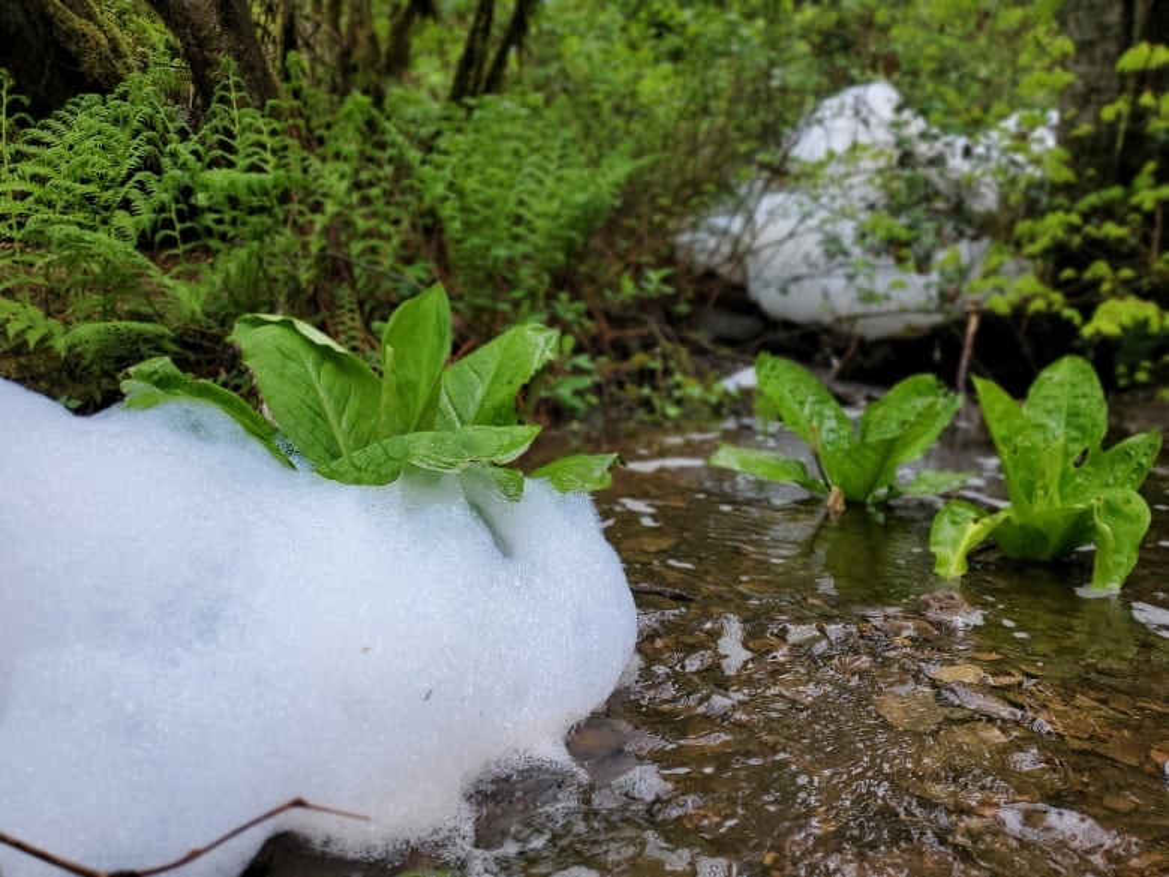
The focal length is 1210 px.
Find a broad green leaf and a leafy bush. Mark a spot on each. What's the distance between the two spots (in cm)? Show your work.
Broad green leaf: pixel (430, 453), depth: about 108.5 cm
Leafy bush: pixel (843, 441), depth: about 179.3 cm
Difference in the image plane: about 51.9 cm
Depth difference = 179.3 - 108.5 = 70.8 cm
Straight-line distance = sqrt(difference in the image plane^2 + depth difference^2) = sqrt(51.9^2 + 70.8^2) = 87.8 cm
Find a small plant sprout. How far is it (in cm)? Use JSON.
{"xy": [387, 402], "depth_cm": 120.3}
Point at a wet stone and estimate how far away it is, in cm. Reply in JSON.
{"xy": [910, 709], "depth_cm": 111.5}
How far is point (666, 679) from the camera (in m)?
1.174
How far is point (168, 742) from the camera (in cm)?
91.0
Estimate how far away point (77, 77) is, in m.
1.266
